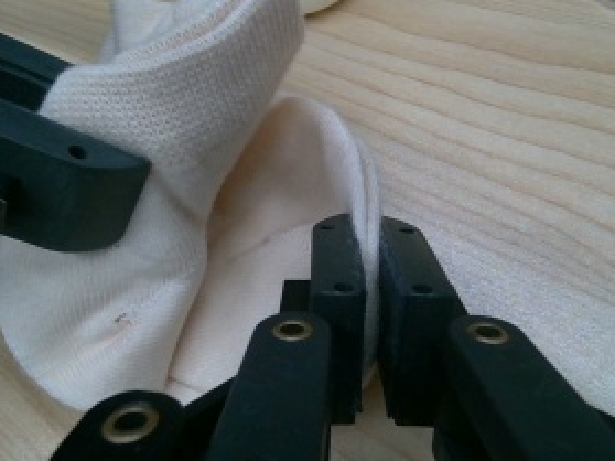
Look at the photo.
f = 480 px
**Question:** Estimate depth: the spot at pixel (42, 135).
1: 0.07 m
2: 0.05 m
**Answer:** 1

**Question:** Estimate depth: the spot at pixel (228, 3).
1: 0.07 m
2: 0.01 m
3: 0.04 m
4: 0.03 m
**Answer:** 1

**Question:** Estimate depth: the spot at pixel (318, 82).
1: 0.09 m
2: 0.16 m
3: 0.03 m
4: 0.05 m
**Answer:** 2

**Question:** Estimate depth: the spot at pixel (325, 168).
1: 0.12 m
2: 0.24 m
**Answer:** 1

